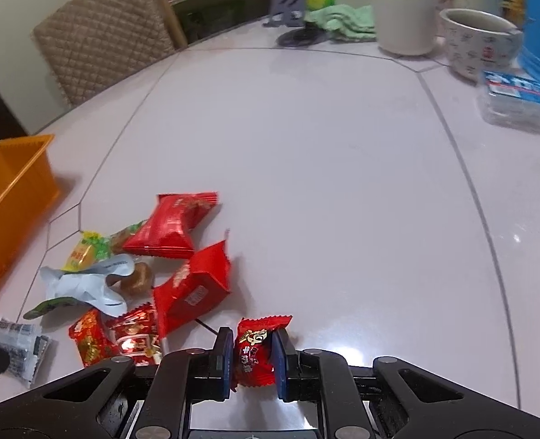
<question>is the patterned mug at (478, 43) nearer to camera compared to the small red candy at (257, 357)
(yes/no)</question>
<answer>no</answer>
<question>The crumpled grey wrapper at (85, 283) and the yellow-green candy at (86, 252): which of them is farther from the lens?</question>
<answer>The yellow-green candy lies farther out.</answer>
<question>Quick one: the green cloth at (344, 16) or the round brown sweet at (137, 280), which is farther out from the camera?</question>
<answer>The green cloth is further away.</answer>
